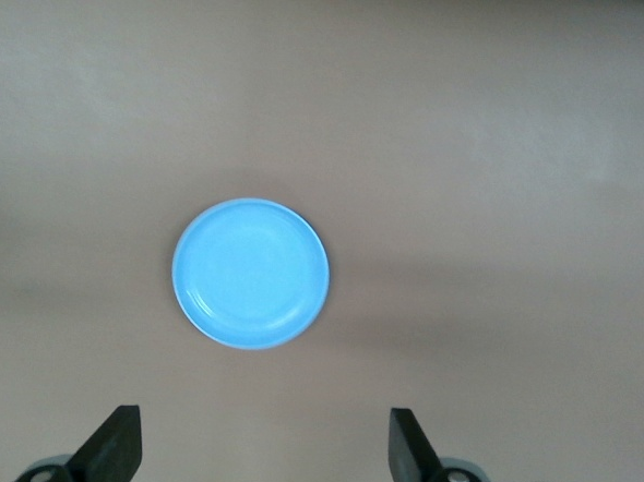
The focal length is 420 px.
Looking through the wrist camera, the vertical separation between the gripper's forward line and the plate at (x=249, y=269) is 0.005 m up.
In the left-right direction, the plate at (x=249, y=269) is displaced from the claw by 0.049 m left.
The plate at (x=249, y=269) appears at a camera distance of 0.560 m.
